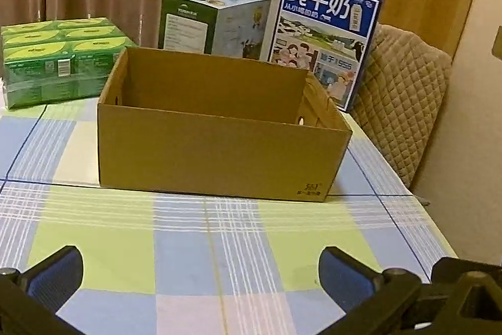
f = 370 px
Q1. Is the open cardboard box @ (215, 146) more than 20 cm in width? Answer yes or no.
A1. Yes.

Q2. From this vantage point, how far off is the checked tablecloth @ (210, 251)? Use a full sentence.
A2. The camera sees the checked tablecloth @ (210, 251) at a depth of 43.6 cm.

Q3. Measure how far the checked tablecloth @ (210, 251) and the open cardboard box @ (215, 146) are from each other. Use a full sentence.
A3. The 3D distance between the checked tablecloth @ (210, 251) and the open cardboard box @ (215, 146) comes to 13.0 cm.

